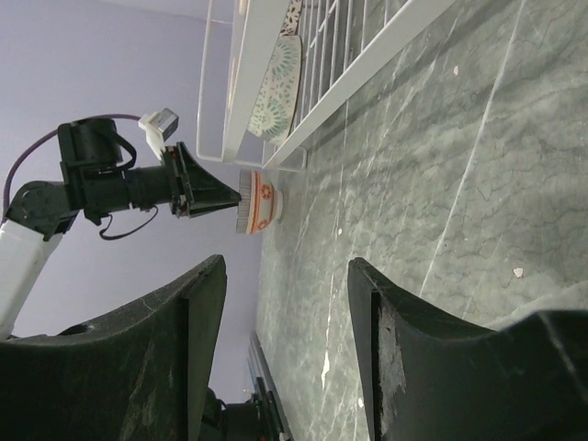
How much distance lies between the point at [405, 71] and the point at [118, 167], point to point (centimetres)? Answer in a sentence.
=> As the crow flies, the point at [405, 71] to the point at [118, 167] is 41.5 centimeters.
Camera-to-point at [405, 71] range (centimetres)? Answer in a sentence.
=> The point at [405, 71] sits 23.8 centimeters from the camera.
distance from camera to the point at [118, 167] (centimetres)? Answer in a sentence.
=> The point at [118, 167] appears at a camera distance of 49.9 centimeters.
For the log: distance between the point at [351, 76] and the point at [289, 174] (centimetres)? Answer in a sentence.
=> Measured point to point, the point at [351, 76] and the point at [289, 174] are 40.4 centimeters apart.
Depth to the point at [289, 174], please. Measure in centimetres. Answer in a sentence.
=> Measured from the camera, the point at [289, 174] is 58.6 centimeters away.
